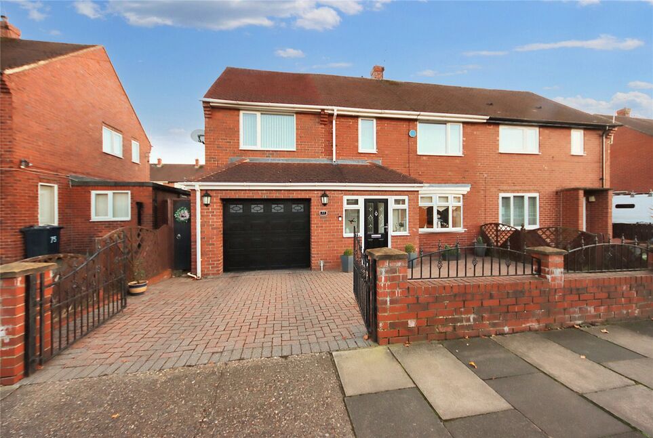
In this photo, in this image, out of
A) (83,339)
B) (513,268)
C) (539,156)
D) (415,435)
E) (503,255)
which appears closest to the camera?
(415,435)

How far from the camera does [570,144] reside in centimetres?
1166

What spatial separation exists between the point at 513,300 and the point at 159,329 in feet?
17.4

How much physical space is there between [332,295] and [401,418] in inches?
137

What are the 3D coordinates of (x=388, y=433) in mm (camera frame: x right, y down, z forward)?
(490, 1704, 2100)

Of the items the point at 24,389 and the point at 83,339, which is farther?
the point at 83,339

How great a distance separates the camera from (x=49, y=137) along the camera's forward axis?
9344 millimetres

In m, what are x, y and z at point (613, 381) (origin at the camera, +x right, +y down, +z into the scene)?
(2.96, 1.67, 2.73)

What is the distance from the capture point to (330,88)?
1162 cm

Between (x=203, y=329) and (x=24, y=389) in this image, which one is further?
(x=203, y=329)

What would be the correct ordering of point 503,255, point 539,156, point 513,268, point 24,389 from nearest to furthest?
point 24,389 < point 513,268 < point 503,255 < point 539,156

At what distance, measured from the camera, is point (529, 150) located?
11398 mm

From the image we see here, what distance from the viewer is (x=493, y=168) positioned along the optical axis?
11102mm

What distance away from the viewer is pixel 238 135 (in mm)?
9273

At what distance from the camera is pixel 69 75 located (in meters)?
10.6

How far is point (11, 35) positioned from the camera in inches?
448

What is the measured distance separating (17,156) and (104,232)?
319cm

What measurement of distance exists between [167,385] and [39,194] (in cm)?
1039

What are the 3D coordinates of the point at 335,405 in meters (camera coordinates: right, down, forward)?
(0.08, 1.71, 2.43)

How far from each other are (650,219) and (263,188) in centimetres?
1682

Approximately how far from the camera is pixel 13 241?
8.01 meters

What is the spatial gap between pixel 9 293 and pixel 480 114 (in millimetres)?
13916

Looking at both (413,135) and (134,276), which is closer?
(134,276)
